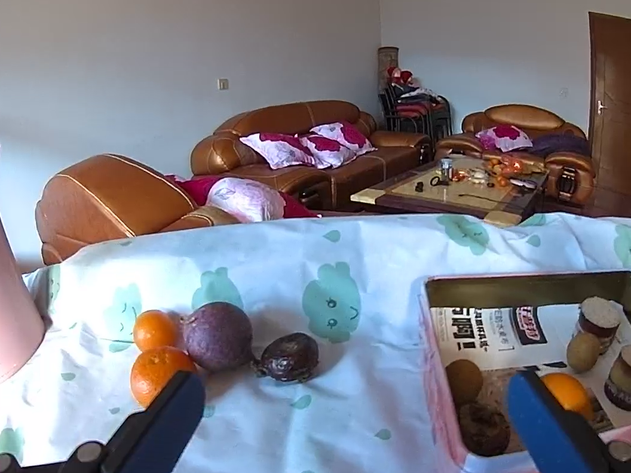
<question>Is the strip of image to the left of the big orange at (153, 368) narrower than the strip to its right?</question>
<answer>yes</answer>
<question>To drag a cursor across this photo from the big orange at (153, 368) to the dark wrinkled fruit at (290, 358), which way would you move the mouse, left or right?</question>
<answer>right</answer>
